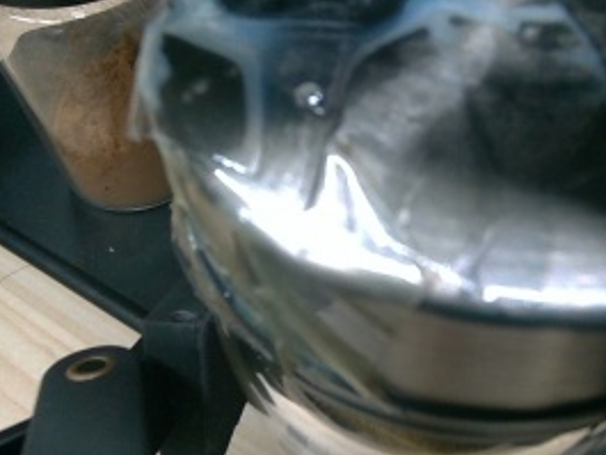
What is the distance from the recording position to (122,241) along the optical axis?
21.4cm

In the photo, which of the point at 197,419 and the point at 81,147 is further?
the point at 81,147

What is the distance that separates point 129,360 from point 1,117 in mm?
241

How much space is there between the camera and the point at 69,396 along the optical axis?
0.209ft

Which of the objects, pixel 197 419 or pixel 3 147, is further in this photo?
pixel 3 147

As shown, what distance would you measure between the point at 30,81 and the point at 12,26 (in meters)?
0.02

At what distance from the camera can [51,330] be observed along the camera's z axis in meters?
0.19

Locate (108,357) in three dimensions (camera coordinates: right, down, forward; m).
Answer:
(-0.026, 0.018, 0.071)

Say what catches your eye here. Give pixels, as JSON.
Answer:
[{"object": "jar", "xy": [481, 339]}]

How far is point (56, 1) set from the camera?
0.17 metres

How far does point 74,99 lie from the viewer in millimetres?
190

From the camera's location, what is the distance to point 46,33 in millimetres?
173

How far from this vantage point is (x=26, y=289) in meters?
0.20

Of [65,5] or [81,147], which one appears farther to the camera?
[81,147]

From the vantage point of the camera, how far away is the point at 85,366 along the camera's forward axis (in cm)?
7.1

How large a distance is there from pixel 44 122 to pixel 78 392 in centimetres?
16.5

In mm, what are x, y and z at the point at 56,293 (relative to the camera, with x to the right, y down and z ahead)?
(-91, 25, 199)

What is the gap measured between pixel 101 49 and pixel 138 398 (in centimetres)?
15.1
